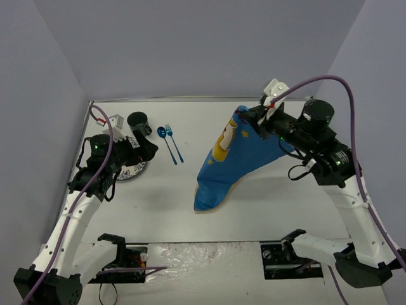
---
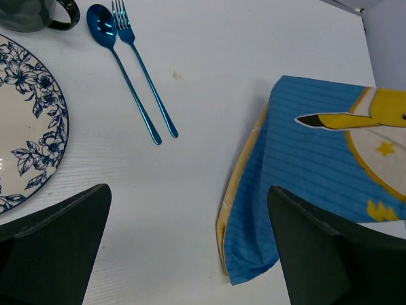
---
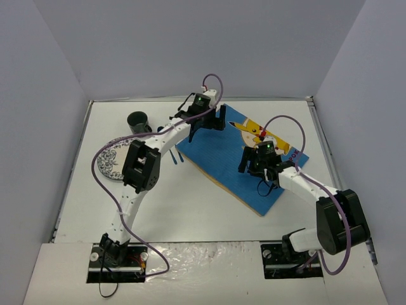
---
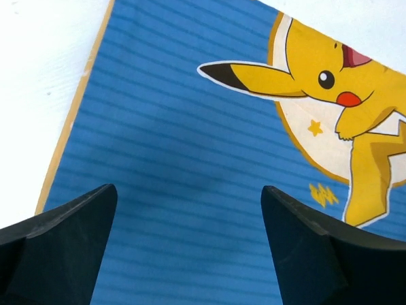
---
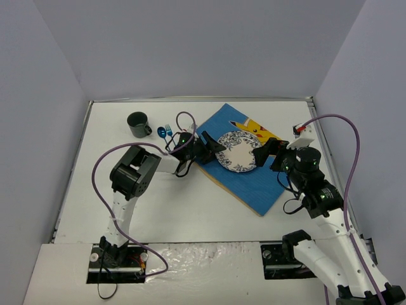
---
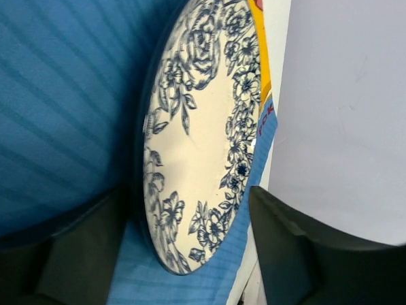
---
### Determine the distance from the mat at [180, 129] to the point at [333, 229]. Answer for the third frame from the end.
Roughly 16.1 centimeters

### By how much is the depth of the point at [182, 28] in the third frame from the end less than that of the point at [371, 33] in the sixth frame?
28.5 centimeters

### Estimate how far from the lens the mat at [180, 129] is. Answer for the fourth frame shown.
Roughly 22.6 centimeters

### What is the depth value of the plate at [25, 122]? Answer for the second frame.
Roughly 30.7 centimeters

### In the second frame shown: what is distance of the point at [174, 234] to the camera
Roughly 37.6 centimeters

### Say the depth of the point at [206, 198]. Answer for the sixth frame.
Roughly 24.8 centimeters

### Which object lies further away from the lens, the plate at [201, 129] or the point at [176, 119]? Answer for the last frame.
The plate at [201, 129]

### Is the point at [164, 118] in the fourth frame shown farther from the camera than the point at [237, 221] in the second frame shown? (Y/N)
N

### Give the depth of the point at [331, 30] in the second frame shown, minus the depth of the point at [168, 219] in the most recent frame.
50.2 centimeters

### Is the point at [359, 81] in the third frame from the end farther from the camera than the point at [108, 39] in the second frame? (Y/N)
N

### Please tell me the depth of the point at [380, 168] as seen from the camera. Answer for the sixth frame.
Roughly 56.5 centimeters

